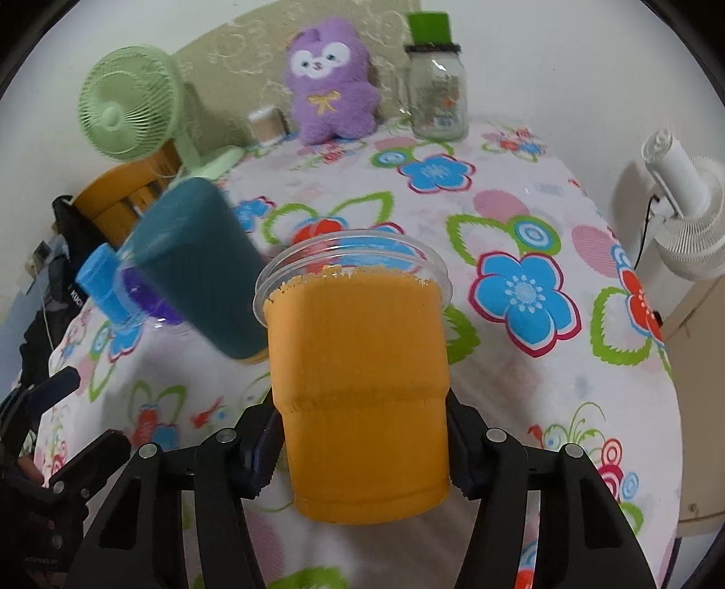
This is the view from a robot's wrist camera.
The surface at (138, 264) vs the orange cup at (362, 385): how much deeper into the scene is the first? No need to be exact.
2 cm.
